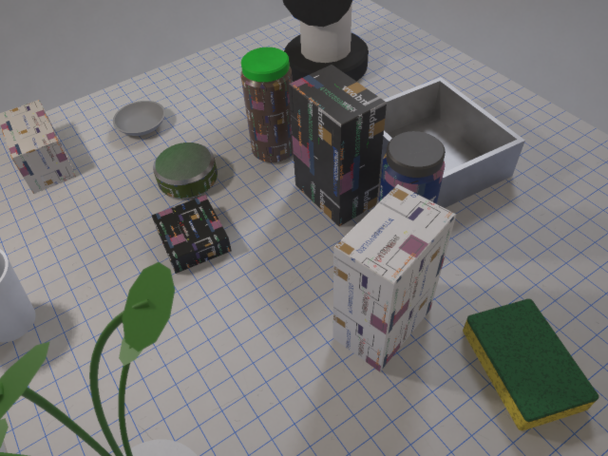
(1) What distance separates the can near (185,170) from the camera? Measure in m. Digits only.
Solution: 0.703
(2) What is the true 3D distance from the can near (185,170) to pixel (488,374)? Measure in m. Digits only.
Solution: 0.444
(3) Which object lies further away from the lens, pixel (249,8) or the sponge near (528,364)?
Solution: pixel (249,8)
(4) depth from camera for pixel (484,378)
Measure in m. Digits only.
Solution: 0.537
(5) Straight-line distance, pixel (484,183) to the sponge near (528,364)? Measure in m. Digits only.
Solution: 0.264
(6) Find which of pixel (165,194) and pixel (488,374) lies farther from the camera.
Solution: pixel (165,194)
